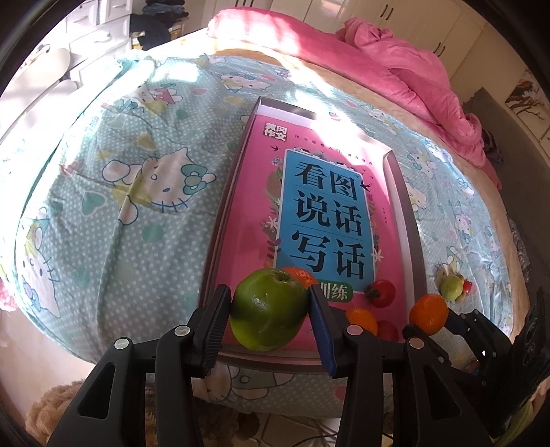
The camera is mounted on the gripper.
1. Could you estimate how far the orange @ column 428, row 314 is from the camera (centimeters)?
roughly 13.5 cm
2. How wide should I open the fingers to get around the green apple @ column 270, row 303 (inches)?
roughly 1.5 in
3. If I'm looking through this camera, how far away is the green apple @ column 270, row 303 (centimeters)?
roughly 9.9 cm
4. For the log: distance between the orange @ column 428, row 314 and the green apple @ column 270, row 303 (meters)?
roughly 0.144 m
